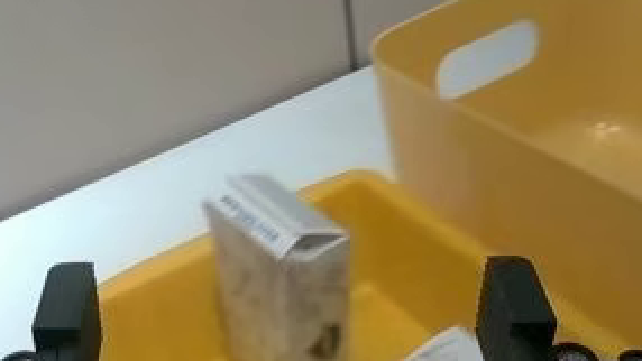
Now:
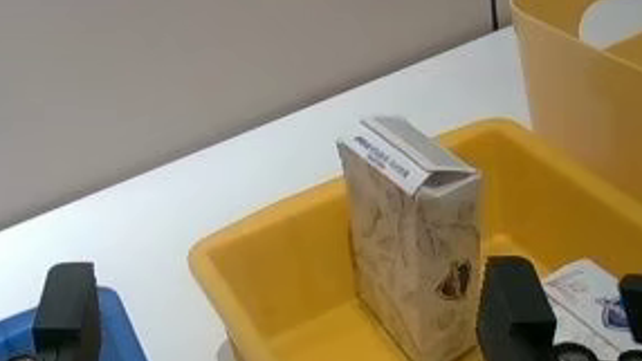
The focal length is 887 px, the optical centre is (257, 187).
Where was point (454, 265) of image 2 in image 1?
[324, 326]
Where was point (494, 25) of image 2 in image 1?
[353, 65]
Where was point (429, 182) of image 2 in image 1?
[299, 246]
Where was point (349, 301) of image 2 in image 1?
out of view
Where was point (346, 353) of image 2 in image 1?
out of view
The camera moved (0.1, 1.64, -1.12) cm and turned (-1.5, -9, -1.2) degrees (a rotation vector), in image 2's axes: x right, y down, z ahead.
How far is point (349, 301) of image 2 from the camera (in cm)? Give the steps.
Match in image 1: out of view, so can't triangulate
Estimated depth ≈ 44.8 cm
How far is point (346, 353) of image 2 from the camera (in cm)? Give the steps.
Match in image 1: out of view, so can't triangulate
Estimated depth ≈ 42.1 cm
